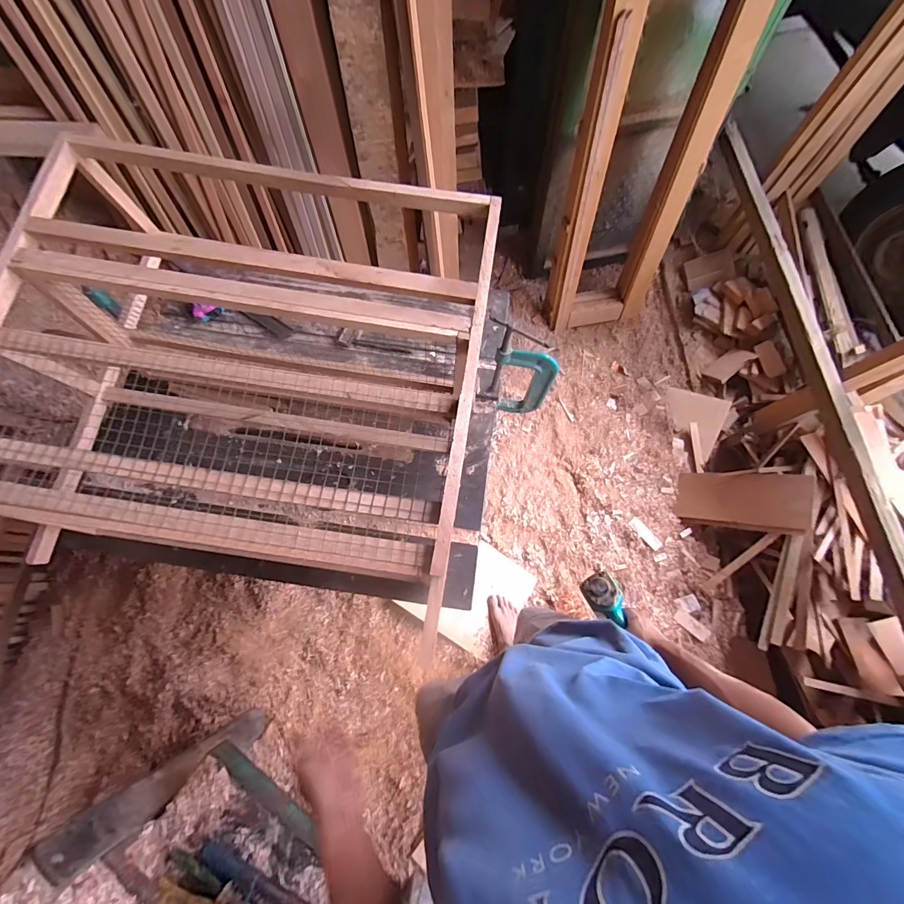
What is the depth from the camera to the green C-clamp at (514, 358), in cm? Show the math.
Edges: (492, 315), (535, 411)
True size across the line of sight: about 20.2 cm
Apparent size = sqrt((535 - 492)^2 + (411 - 315)^2) = 105 px
Focal length: about 400 px
Depth = focal length * true size / apparent size = 400 * 20.2 / 105 = 77.0 cm
